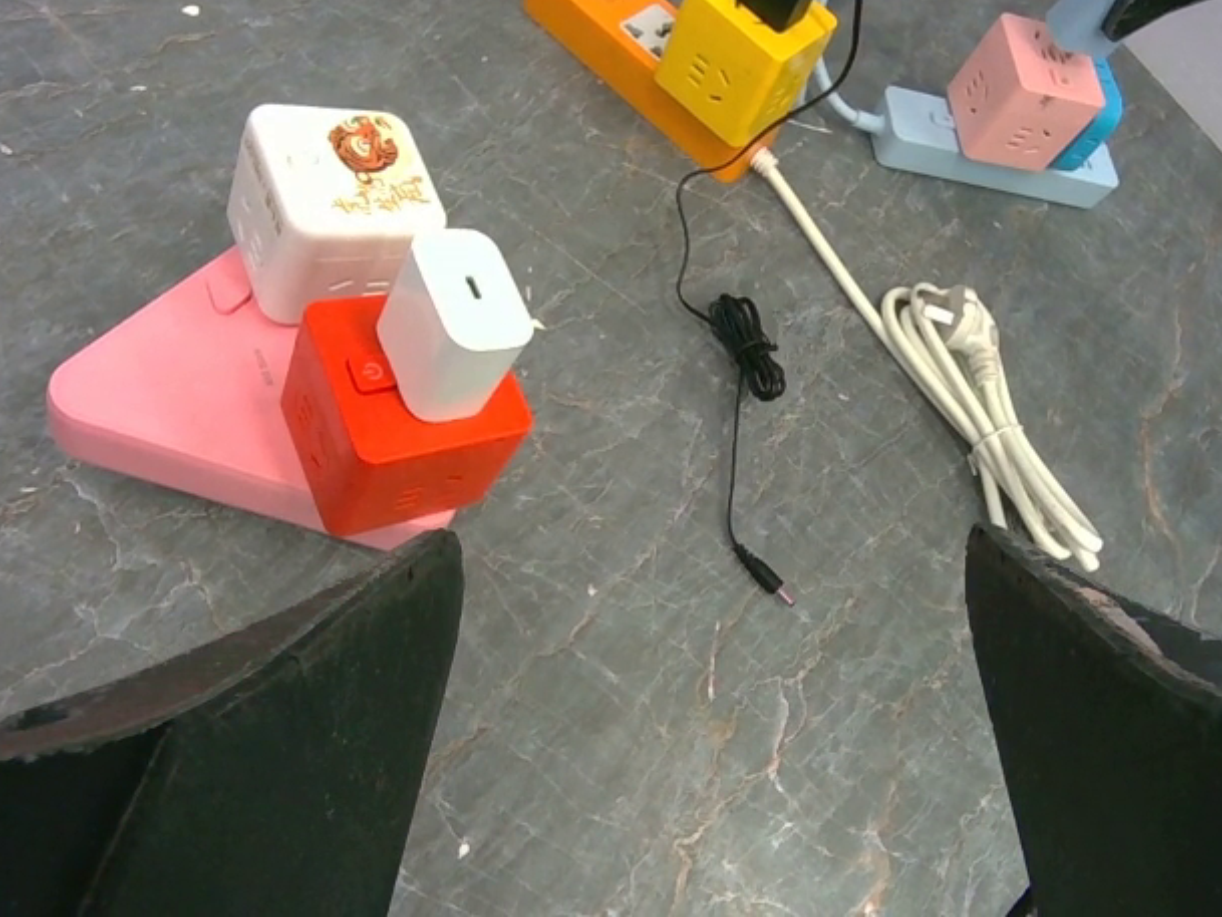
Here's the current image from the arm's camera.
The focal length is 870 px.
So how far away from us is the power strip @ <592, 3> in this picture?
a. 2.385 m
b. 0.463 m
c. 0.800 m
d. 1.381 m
b
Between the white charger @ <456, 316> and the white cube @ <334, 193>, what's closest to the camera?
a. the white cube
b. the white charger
b
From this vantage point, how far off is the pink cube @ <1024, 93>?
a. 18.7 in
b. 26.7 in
a
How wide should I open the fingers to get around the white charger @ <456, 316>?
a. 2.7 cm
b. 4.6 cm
b
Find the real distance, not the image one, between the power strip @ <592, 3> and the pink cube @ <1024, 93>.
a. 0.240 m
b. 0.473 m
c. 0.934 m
a
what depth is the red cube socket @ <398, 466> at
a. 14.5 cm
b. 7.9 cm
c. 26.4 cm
c
